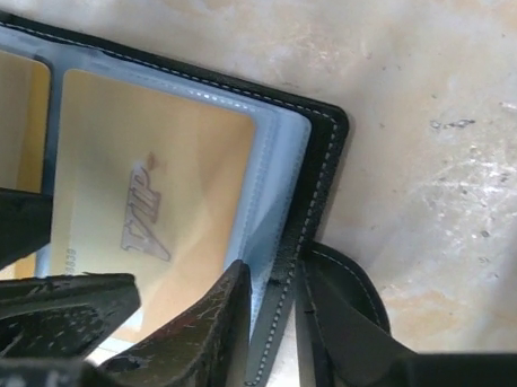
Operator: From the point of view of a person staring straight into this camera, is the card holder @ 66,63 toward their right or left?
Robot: Right
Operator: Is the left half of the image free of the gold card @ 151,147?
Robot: No
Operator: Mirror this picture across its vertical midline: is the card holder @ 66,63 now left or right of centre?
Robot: Right
